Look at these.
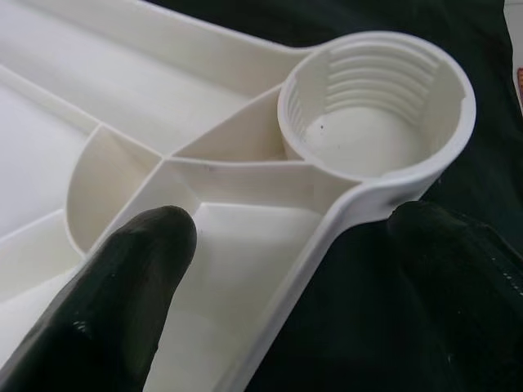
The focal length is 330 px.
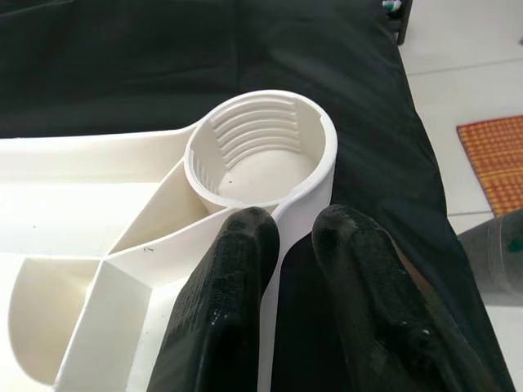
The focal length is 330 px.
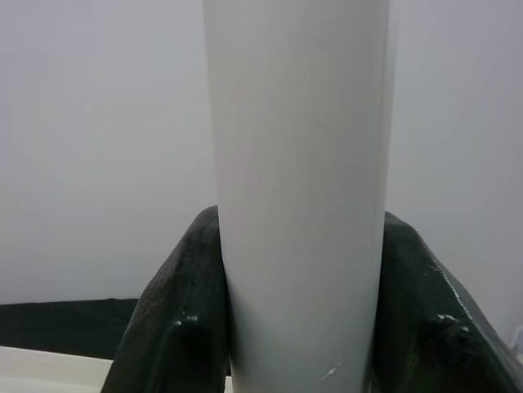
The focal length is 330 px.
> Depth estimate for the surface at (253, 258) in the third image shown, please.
About 6.1 cm.
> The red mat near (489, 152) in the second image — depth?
About 84.5 cm.
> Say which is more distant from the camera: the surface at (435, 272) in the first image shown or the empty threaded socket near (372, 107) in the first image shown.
The empty threaded socket near (372, 107) in the first image shown.
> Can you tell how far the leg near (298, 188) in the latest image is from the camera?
About 5.7 cm.
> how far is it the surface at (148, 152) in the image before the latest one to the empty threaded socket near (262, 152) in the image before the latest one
About 5.3 cm.
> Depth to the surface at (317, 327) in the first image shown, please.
About 10.9 cm.
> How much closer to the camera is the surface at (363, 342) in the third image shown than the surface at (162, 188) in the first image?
5.1 cm.
